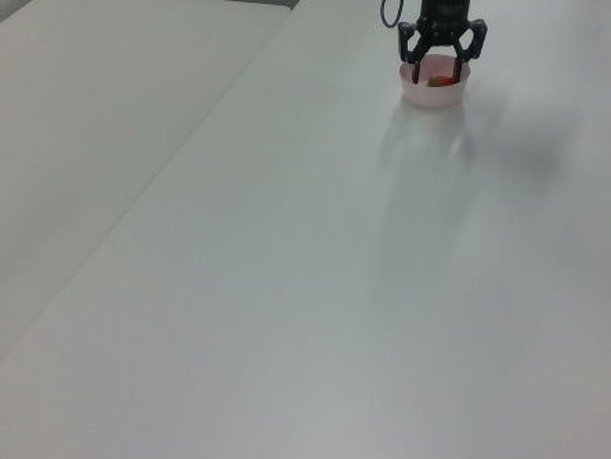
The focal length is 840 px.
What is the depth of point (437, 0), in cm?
129.1
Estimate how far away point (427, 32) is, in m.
1.34
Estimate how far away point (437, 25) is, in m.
1.34
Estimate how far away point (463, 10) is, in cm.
130.1
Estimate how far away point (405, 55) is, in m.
1.37
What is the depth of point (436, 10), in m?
1.30
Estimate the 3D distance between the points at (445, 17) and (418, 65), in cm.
10.5
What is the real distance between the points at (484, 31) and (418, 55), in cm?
11.0
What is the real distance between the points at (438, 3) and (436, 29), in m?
0.06
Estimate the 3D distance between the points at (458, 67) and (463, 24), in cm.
7.8
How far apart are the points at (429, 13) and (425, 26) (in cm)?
3.1
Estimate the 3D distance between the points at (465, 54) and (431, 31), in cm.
7.3
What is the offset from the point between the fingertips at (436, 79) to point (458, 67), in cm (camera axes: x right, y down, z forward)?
3.2, -1.7, -2.5
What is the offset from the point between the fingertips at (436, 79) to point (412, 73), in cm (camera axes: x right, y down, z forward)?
-4.2, -0.7, -1.7
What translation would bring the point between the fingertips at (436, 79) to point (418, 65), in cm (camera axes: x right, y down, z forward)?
-3.5, -1.8, -3.1
